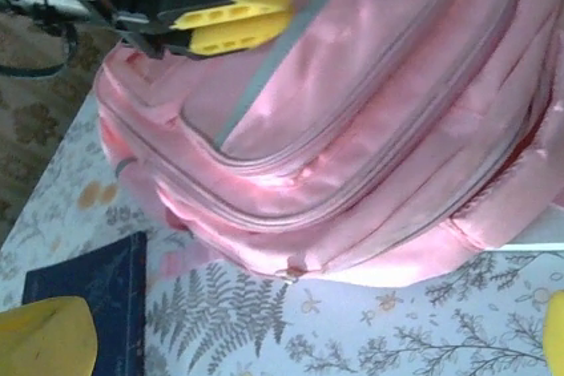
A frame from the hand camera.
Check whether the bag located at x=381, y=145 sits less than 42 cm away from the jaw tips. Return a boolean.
True
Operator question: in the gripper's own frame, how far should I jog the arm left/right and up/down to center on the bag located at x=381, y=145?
Right: 3.9 cm / down: 6.6 cm
